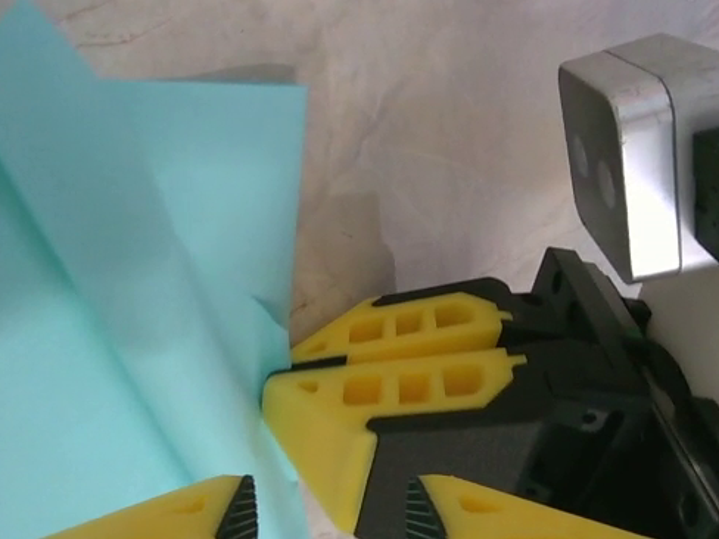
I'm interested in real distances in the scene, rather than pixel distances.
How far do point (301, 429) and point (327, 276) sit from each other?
0.044 m

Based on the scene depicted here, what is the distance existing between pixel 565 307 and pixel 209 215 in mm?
97

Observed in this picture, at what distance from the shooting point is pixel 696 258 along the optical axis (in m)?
0.118

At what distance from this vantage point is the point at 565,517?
73mm

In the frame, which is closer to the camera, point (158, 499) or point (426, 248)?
point (158, 499)

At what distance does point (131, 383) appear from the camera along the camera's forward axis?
0.410 ft

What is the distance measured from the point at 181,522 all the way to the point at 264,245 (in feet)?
0.265

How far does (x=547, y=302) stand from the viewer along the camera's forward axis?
0.160 meters

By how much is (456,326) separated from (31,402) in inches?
3.90

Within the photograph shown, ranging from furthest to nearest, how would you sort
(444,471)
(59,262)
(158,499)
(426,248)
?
(426,248)
(444,471)
(59,262)
(158,499)

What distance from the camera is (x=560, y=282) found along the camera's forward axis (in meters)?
0.171

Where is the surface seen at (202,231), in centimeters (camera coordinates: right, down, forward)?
(-3.5, -0.8, 12.7)

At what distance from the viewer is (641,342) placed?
0.141 metres

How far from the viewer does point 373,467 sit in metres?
0.127

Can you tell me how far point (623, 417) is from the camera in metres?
0.123

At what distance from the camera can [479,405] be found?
0.124 metres

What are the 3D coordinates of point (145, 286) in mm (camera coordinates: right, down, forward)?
(-45, 4, 120)

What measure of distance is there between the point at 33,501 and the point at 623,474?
0.129m

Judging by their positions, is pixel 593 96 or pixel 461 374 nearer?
pixel 593 96

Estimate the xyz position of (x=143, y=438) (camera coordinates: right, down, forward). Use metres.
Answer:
(-0.051, 0.040, 0.132)

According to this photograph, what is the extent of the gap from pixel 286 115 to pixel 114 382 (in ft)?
0.235

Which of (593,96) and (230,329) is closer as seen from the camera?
(593,96)

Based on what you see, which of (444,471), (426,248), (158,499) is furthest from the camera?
(426,248)
